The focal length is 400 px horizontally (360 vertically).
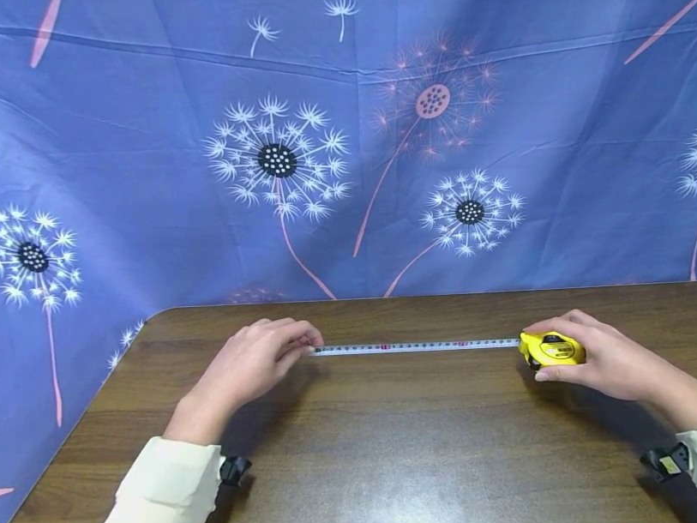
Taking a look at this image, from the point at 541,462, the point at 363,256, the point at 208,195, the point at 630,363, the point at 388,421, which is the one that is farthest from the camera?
the point at 363,256

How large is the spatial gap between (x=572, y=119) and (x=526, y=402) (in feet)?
1.31

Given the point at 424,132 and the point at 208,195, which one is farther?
the point at 208,195

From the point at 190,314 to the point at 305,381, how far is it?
291 mm

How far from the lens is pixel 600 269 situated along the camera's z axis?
0.63 metres

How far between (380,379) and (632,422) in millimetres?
322

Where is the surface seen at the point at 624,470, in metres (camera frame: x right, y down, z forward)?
(0.306, 0.257, 0.399)

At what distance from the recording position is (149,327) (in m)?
0.72

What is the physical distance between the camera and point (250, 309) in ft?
2.40

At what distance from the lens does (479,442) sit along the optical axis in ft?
1.48

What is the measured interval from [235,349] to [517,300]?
462 millimetres

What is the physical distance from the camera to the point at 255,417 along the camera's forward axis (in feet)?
1.73

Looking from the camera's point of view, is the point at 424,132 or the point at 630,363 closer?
the point at 630,363

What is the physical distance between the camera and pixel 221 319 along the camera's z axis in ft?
2.35

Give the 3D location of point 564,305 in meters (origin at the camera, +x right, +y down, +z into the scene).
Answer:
(0.360, 0.081, 0.623)

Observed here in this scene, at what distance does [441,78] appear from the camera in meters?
0.44

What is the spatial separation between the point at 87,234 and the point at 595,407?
727 millimetres

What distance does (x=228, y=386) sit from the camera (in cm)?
41.2

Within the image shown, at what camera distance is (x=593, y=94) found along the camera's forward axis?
0.44 m

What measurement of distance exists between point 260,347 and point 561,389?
386 millimetres

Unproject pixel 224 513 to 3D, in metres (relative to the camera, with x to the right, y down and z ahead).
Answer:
(-0.133, 0.302, 0.439)

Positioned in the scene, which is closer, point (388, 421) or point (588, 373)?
point (588, 373)

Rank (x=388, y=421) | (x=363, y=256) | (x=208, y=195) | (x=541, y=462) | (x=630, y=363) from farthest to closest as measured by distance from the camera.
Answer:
1. (x=363, y=256)
2. (x=208, y=195)
3. (x=388, y=421)
4. (x=541, y=462)
5. (x=630, y=363)
